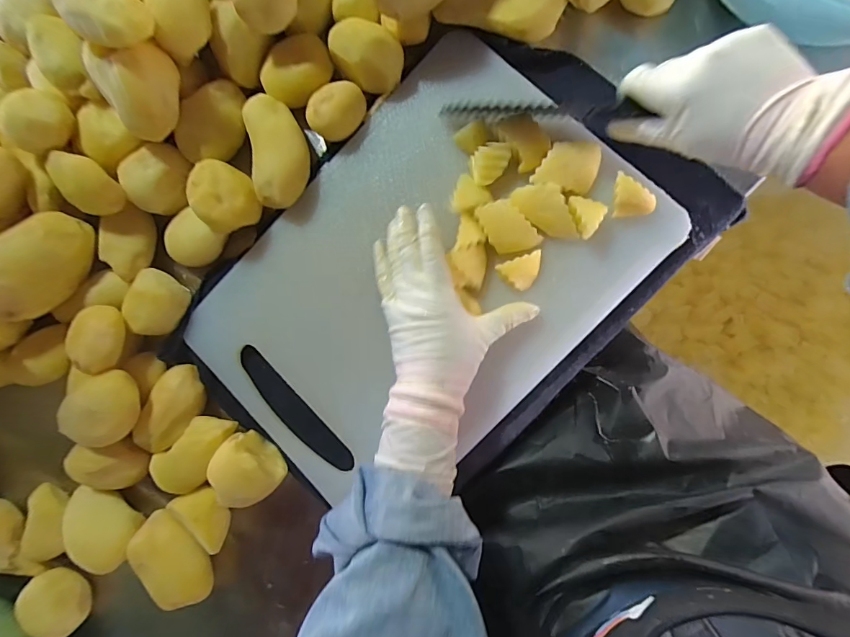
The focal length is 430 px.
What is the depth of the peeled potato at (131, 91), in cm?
37.2
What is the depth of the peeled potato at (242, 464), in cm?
39.5
